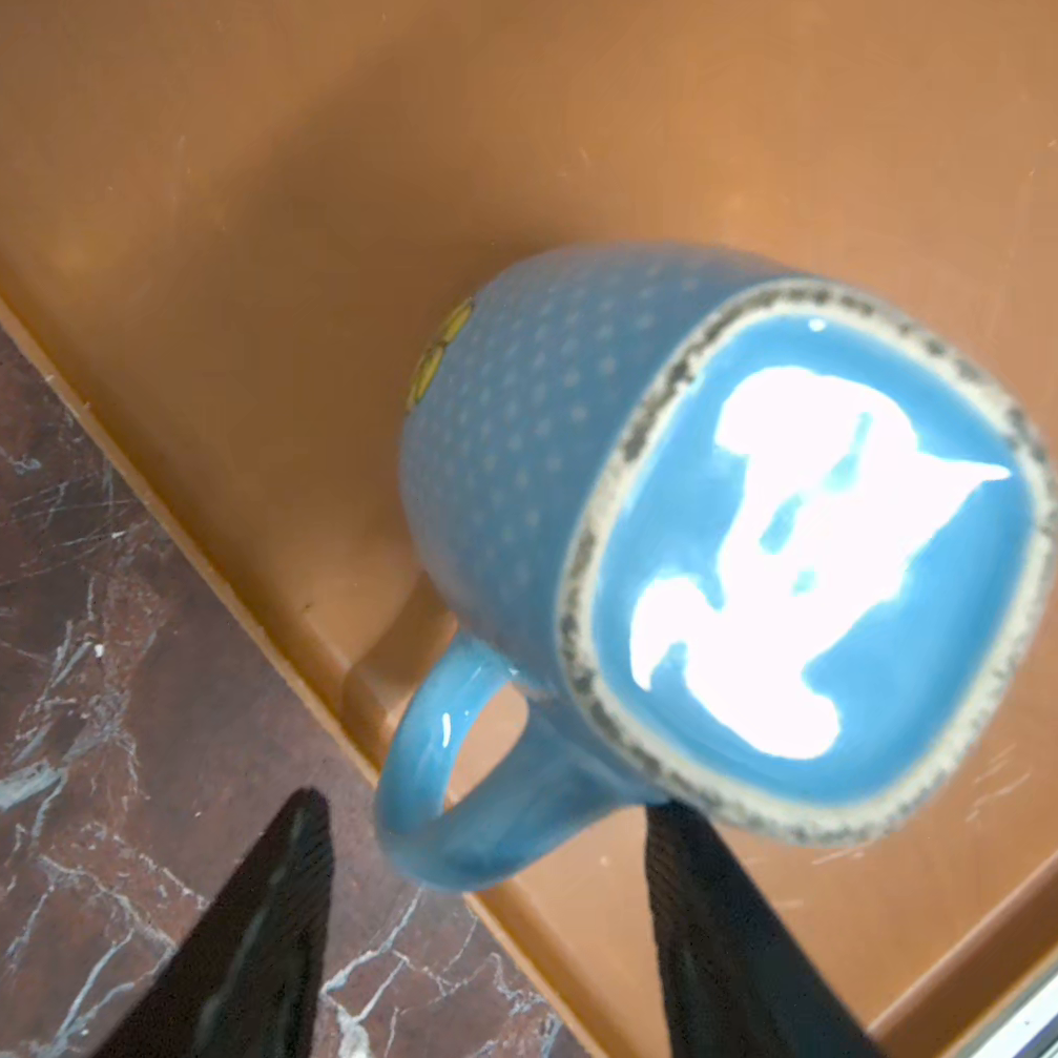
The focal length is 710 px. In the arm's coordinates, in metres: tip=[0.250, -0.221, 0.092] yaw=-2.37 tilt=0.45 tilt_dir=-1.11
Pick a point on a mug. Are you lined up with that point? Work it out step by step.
Mug: at (729, 496)
Spot straight below the gripper: (457, 726)
Offset right in the image ≈ 0.021 m
Offset up in the image ≈ 0.046 m
Image right, in the arm's axes = (cos(yaw), sin(yaw)) = (cos(-2.37), sin(-2.37)) = (-0.717, -0.697)
Image up, in the arm's axes = (-sin(yaw), cos(yaw)) = (0.697, -0.717)
Move = offset right × image right + offset up × image up = 0.021 × (-0.717, -0.697) + 0.046 × (0.697, -0.717) = (0.017, -0.048) m
Goal = tip + move = (0.250, -0.221) + (0.017, -0.048) = (0.267, -0.269) m
Length of the move = √(0.017² + (-0.048)²) = 0.051 m
Lined up (within 0.02 m)? 0.051 ≥ 0.02, so no
